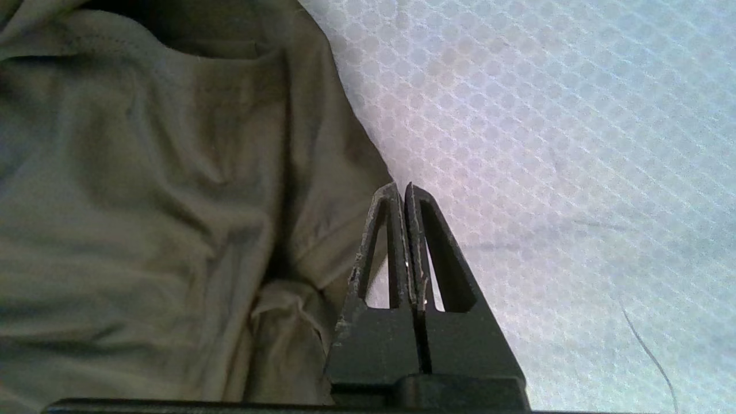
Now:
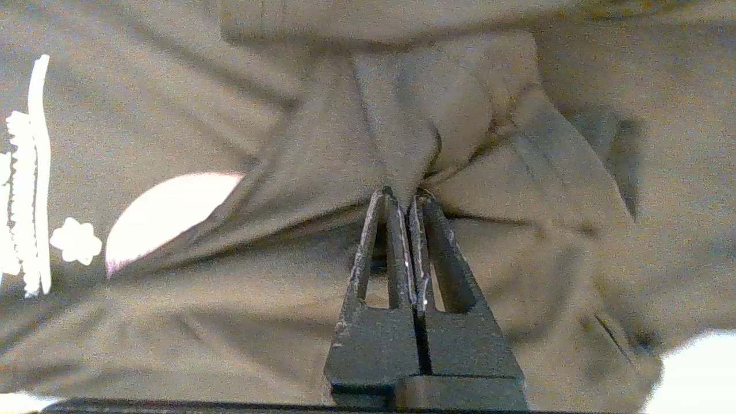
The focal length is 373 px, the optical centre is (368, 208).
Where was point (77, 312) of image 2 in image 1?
out of view
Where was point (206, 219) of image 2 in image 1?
out of view
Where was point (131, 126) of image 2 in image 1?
out of view
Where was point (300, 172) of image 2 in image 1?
out of view
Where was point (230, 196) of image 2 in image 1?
out of view
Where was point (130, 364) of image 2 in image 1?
out of view
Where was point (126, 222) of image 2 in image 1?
out of view
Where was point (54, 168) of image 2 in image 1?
out of view
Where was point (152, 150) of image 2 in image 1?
out of view
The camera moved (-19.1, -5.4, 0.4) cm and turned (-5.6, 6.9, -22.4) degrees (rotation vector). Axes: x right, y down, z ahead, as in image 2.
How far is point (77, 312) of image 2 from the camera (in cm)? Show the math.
In image 1: out of view, so can't triangulate
Estimated depth ≈ 16.1 cm
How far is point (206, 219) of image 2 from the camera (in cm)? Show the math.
In image 1: out of view, so can't triangulate
Estimated depth ≈ 14.9 cm
